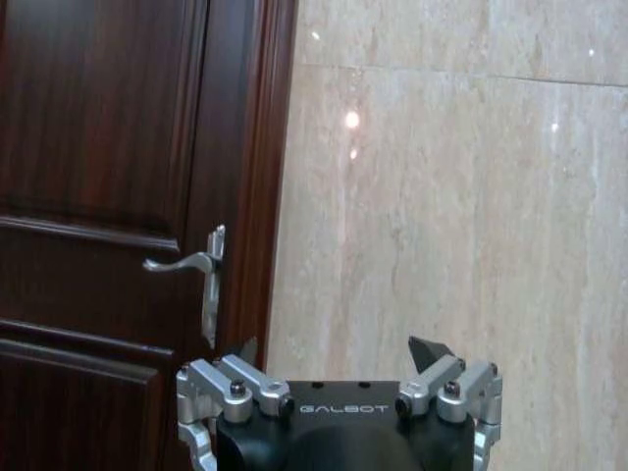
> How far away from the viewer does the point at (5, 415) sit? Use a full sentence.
The point at (5, 415) is at a depth of 56.1 centimetres.
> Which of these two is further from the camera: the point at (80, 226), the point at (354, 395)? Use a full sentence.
In terms of distance to the camera, between the point at (80, 226) and the point at (354, 395) the larger belongs to the point at (80, 226).
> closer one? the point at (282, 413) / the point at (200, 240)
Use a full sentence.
Weighing the point at (282, 413) against the point at (200, 240) for camera distance, the nearer is the point at (282, 413).
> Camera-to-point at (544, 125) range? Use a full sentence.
The z-distance from the camera to the point at (544, 125) is 38.7 centimetres.
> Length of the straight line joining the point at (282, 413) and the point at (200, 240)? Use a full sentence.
As the crow flies, the point at (282, 413) to the point at (200, 240) is 45.0 centimetres.
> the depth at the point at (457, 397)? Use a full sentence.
The point at (457, 397) lies at roughly 12.6 centimetres from the camera.
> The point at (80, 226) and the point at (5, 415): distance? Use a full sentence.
A straight line from the point at (80, 226) to the point at (5, 415) would be 28.2 centimetres long.
